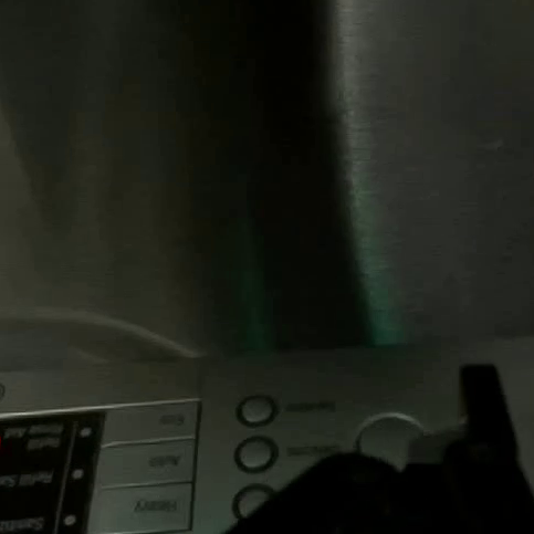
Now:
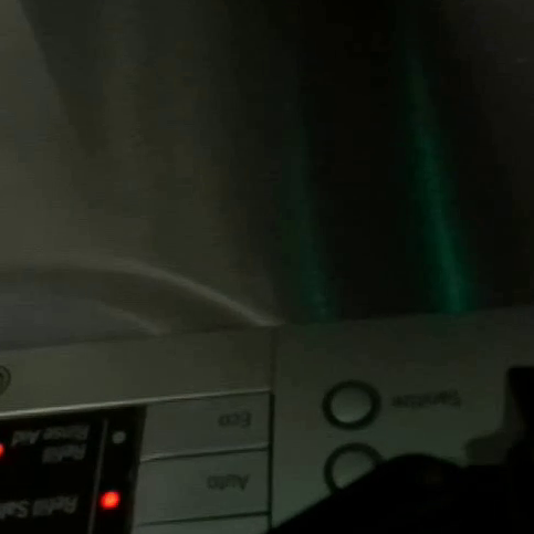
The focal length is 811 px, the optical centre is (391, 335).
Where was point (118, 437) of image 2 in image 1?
[85, 432]
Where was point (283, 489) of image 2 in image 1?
[204, 465]
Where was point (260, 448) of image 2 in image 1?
[189, 438]
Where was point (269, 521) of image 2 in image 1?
[193, 488]
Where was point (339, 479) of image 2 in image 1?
[246, 460]
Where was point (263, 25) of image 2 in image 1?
[213, 136]
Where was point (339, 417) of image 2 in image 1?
[248, 418]
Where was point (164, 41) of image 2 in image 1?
[131, 146]
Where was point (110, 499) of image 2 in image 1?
[77, 473]
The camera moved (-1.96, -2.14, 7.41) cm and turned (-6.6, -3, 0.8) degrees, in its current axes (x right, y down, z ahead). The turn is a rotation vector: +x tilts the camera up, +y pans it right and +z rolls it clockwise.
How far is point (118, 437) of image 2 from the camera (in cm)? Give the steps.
Match in image 1: (85, 432)
Lens distortion: small
Without the rotation = (85, 432) rotated by (6.6, 3, -0.8) degrees = (135, 341)
Disparity in y = 341 - 437 = -96 px
Pixels from centre = 341 - 335 = 6 px
Depth = (focal length × move down - pixels from centre × move ahead) / disparity = (811 × (-2.14) - 6 × 7.41) / (-96) = (-1735.54 - 44.46) / (-96) = -1780 / (-96) = 18.5 cm
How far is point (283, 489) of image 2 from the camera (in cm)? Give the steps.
Match in image 1: (204, 465)
Lens distortion: small
Without the rotation = (204, 465) rotated by (6.6, 3, -0.8) degrees = (251, 372)
Disparity in y = 372 - 489 = -117 px
Pixels from centre = 372 - 335 = 37 px
Depth = (focal length × move down - pixels from centre × move ahead) / disparity = (811 × (-2.14) - 37 × 7.41) / (-117) = (-1735.54 - 274.17) / (-117) = -2009.71 / (-117) = 17.2 cm
